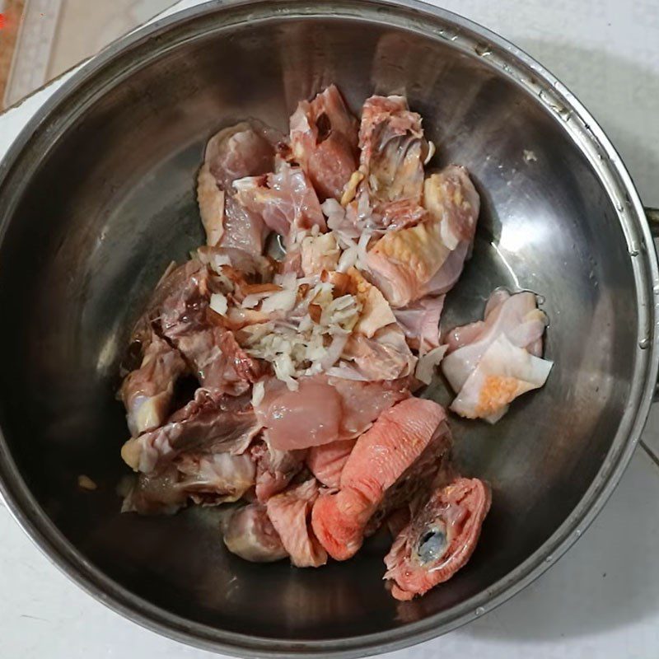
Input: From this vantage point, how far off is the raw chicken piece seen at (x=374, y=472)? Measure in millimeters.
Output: It's about 541 millimeters away.
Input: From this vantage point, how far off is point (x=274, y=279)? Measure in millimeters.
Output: It's about 609 millimeters away.
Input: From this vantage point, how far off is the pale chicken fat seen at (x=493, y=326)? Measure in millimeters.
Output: It's about 589 millimeters away.
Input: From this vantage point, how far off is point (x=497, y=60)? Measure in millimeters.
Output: It's about 551 millimeters away.
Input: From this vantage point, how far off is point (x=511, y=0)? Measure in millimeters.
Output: It's about 627 millimeters away.
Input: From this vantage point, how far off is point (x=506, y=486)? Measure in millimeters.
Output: It's about 577 millimeters away.
